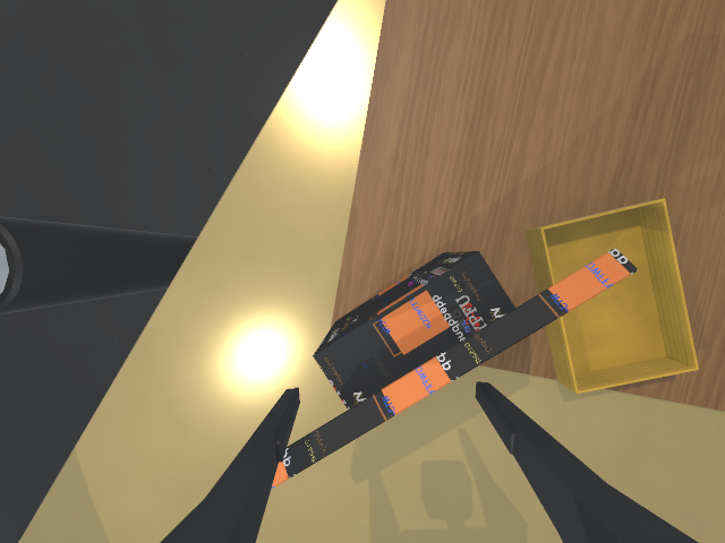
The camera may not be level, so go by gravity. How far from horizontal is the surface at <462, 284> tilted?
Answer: 0 degrees
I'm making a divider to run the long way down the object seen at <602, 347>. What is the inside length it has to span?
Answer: 126 millimetres
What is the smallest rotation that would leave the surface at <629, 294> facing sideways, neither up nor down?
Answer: 90 degrees
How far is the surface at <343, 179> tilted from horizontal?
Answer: 0 degrees
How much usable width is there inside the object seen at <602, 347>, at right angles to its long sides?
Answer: 86 millimetres
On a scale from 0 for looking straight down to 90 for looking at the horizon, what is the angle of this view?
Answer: 4 degrees
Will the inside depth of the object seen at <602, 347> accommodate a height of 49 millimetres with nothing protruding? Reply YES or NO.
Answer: NO
